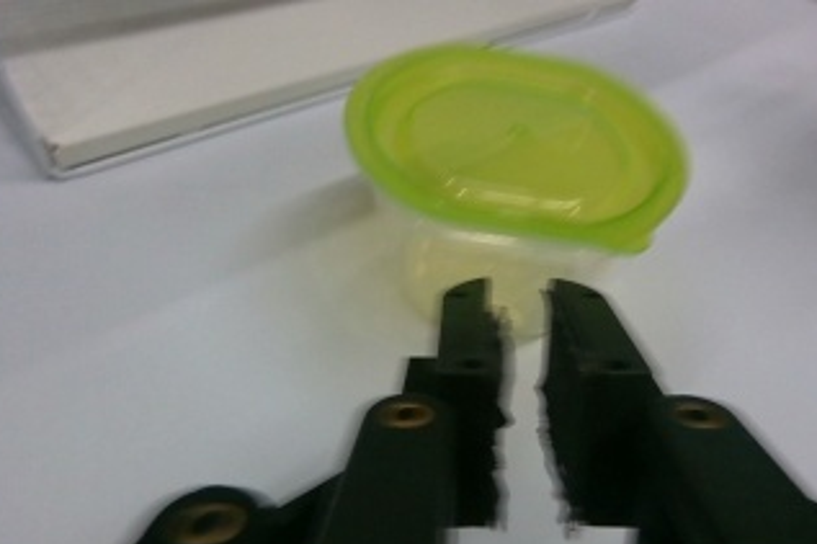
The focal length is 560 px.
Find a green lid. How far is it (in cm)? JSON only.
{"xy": [506, 140], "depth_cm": 17.4}
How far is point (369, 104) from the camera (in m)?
0.17
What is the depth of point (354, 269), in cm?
20.8
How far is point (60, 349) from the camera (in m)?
0.17
